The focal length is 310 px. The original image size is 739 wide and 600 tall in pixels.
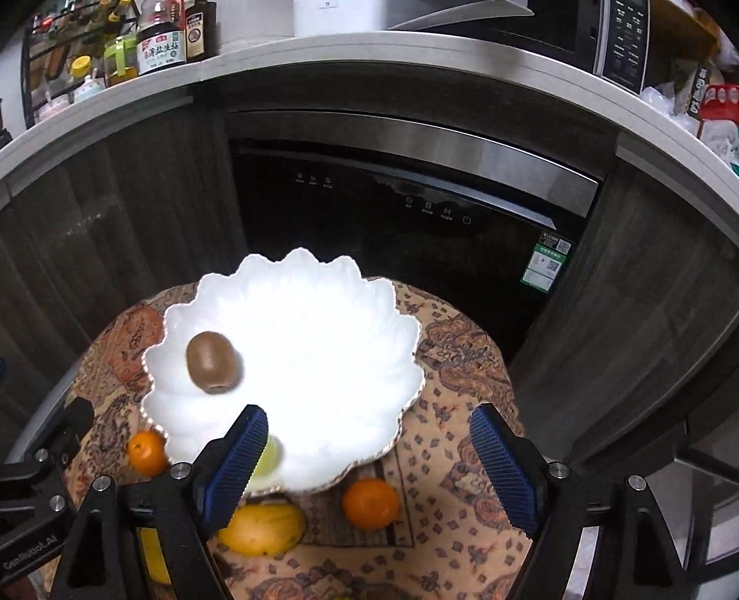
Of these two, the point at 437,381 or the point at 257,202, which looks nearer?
the point at 437,381

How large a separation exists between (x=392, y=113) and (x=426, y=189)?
113 mm

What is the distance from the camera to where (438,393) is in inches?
12.52

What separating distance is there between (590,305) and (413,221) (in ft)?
0.94

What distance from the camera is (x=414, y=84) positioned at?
0.981ft

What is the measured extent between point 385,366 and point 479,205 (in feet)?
0.77

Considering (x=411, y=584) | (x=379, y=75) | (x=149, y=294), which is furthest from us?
(x=149, y=294)

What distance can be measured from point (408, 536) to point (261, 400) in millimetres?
201

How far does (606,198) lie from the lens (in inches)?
10.48

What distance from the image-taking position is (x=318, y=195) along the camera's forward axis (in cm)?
47.8

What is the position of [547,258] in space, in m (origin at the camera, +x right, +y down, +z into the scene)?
(0.234, -0.059, 0.355)

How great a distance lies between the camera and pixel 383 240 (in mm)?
478

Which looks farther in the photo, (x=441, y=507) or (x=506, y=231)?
(x=506, y=231)

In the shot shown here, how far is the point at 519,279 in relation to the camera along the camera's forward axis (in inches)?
15.59

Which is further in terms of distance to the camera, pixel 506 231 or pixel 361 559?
pixel 506 231

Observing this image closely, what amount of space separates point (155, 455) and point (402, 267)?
430mm

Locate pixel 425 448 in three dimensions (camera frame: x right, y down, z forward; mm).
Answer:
(56, 145, 273)

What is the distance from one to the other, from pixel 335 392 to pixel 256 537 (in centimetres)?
16.9

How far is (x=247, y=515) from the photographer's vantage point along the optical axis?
0.19 meters

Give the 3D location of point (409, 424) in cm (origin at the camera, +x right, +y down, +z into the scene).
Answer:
(4.1, 12.6, 29.2)

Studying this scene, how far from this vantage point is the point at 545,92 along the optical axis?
219mm

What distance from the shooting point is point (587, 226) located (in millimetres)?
301

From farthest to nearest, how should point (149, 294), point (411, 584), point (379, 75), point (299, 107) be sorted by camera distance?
point (149, 294) > point (299, 107) > point (379, 75) > point (411, 584)
